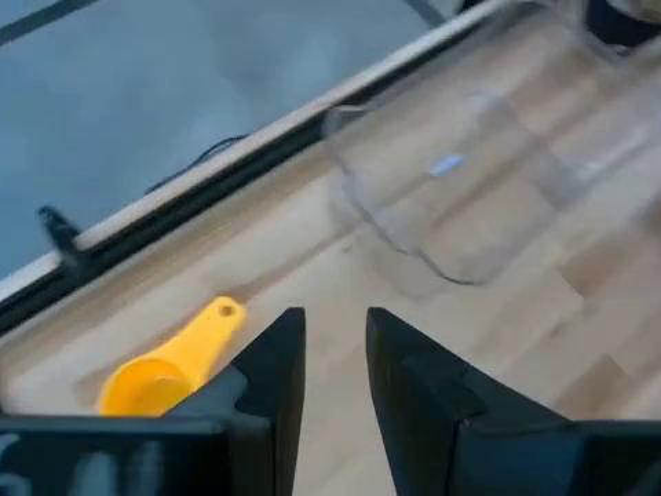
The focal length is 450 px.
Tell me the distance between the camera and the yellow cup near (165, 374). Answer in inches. About 13.4 inches.
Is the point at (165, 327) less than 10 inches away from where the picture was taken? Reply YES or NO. NO
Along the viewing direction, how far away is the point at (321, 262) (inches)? The point at (321, 262) sits about 16.4 inches away.
